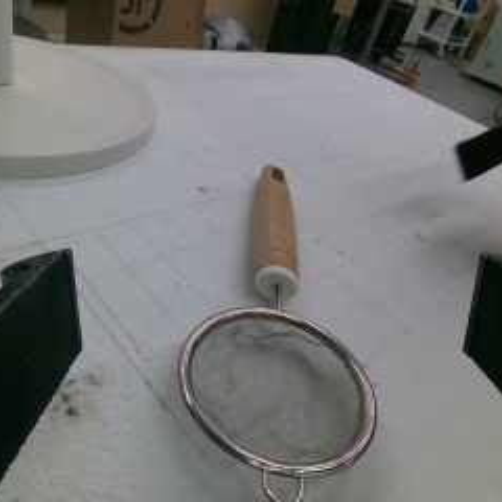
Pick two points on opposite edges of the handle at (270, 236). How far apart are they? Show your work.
Physical size ≈ 2.2 cm
Edges: (252, 236), (295, 236)
Size in the image = 295 - 252 = 43 px
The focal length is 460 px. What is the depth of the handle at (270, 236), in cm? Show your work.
Depth = focal length × physical size / size in the image = 460 × 2.2 / 43 = 23.5 cm
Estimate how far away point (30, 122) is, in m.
0.267
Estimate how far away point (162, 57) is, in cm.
47.3
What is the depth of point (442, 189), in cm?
38.6
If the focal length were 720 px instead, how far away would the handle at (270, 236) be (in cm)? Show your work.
Depth = focal length × physical size / size in the image = 720 × 2.2 / 43 = 36.8 cm
